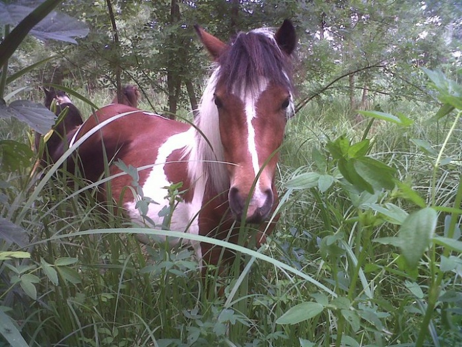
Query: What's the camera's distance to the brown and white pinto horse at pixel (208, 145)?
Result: approximately 74.4 in
